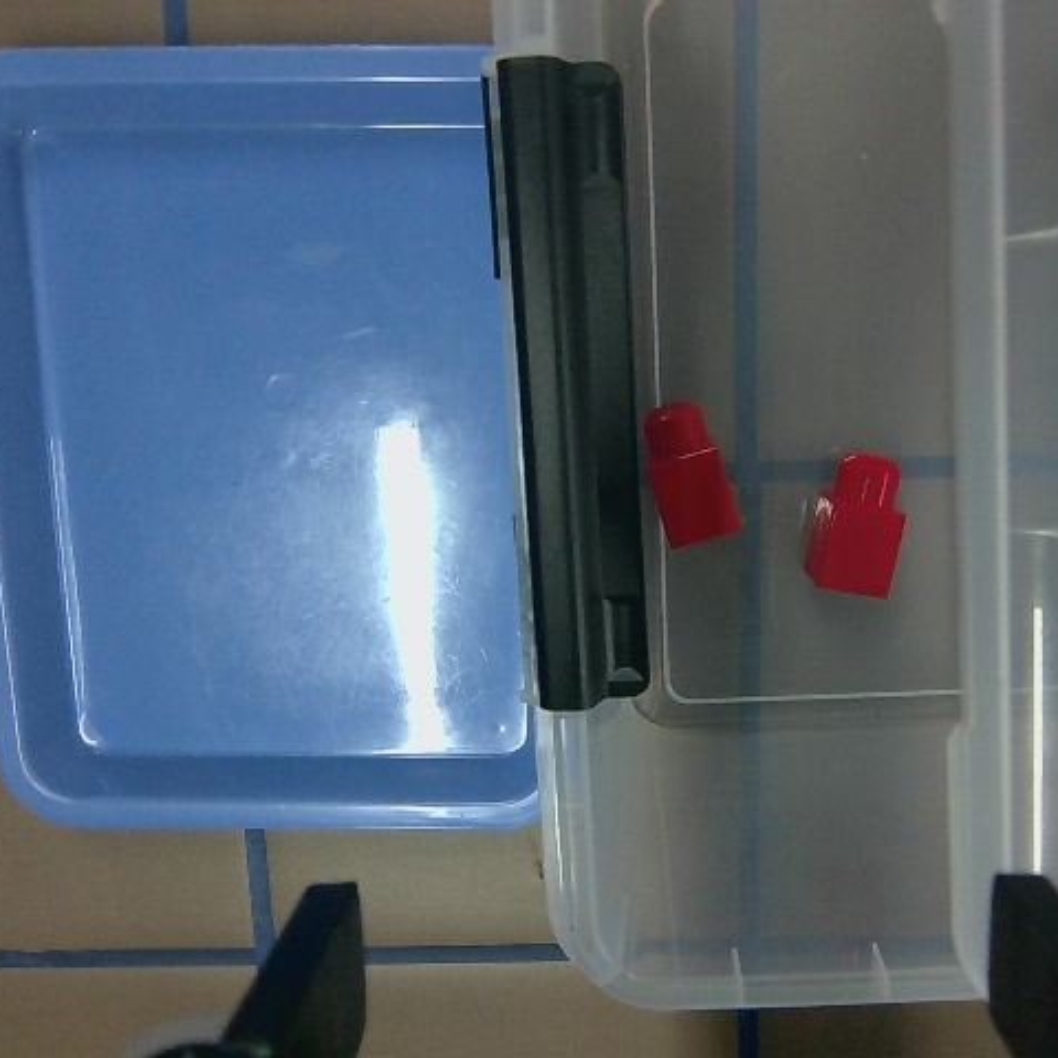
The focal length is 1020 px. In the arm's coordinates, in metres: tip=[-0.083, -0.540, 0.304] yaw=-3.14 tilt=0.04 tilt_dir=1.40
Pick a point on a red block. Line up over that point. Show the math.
Red block: pixel (856, 538)
Spot straight below the gripper: (639, 661)
Gap right in the picture ≈ 0.094 m
Gap up in the picture ≈ 0.014 m
Picture right, in the arm's axes = (cos(yaw), sin(yaw)) = (cos(-3.14), sin(-3.14)) = (-1.000, -0.002)
Picture up, in the arm's axes = (-sin(yaw), cos(yaw)) = (0.002, -1.000)
Move = gap right × picture right + gap up × picture up = 0.094 × (-1.000, -0.002) + 0.014 × (0.002, -1.000) = (-0.094, -0.014) m
New position = tip + move = (-0.083, -0.540) + (-0.094, -0.014) = (-0.177, -0.554) m
Distance to move = √((-0.094)² + (-0.014)²) = 0.095 m
Lined up before the move (within 0.02 m)? 0.095 ≥ 0.02, so no
